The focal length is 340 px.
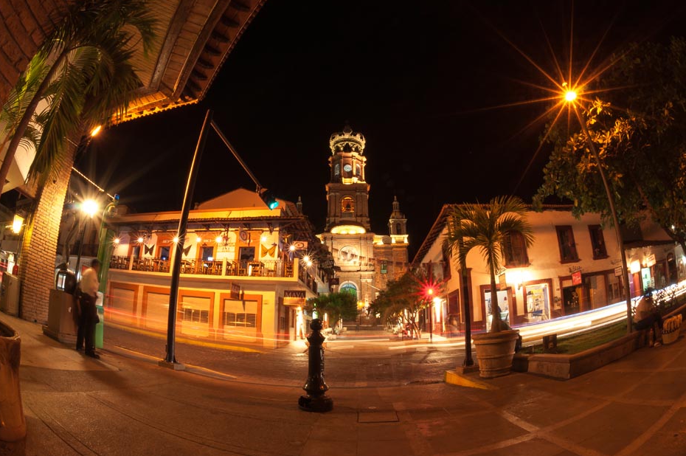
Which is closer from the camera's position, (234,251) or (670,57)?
(670,57)

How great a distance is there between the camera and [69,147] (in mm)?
7060

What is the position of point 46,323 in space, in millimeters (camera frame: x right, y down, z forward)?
(-5883, 1896, 6681)

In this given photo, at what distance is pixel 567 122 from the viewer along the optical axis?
10.0 m

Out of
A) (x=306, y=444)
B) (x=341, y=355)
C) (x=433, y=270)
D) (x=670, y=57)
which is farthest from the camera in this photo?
(x=433, y=270)

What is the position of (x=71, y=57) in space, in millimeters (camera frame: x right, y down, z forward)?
(-3536, -2217, 4380)

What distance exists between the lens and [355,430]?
12.2 feet

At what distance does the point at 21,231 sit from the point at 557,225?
2167 cm

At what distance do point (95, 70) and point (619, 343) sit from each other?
9027mm

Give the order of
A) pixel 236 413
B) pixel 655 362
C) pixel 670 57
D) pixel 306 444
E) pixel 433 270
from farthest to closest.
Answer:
pixel 433 270, pixel 670 57, pixel 655 362, pixel 236 413, pixel 306 444

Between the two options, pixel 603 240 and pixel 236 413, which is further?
pixel 603 240

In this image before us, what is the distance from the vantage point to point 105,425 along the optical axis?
2.67 metres

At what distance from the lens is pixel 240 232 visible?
75.0 ft

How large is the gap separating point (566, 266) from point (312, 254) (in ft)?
60.0

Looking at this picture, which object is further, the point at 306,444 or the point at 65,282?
the point at 65,282

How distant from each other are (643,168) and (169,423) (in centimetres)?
1123

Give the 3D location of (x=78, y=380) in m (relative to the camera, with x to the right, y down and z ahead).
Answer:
(-2.79, 1.61, 3.56)

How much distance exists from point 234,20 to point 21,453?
7411mm

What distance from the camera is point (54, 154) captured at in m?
3.38

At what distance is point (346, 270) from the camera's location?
60.5 m

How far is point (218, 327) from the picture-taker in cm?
2118

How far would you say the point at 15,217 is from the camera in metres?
7.22

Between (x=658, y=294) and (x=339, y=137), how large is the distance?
6438cm
